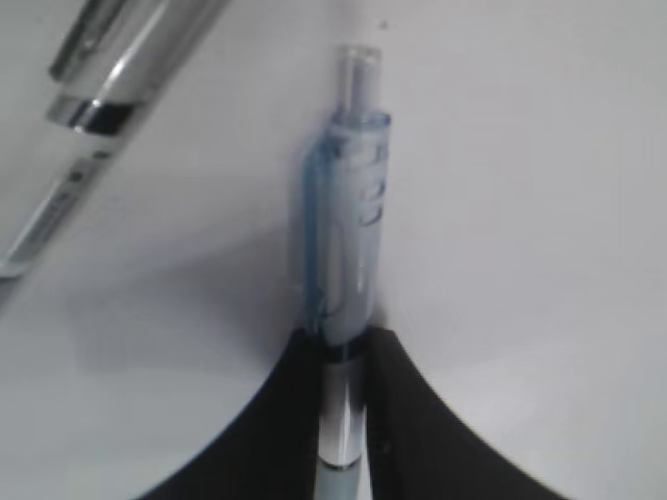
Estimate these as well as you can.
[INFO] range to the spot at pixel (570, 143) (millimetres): 103
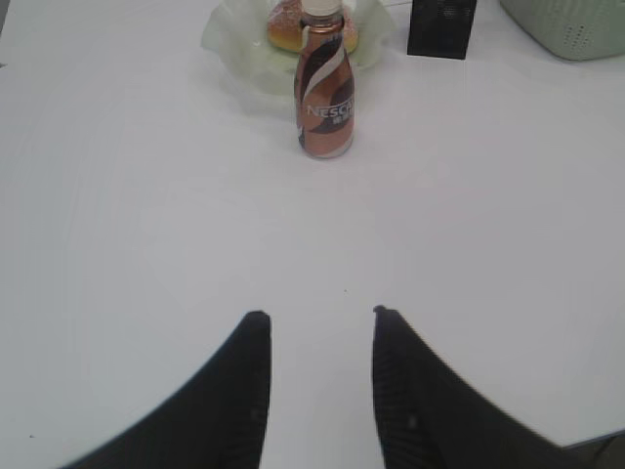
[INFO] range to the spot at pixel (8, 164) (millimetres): 506
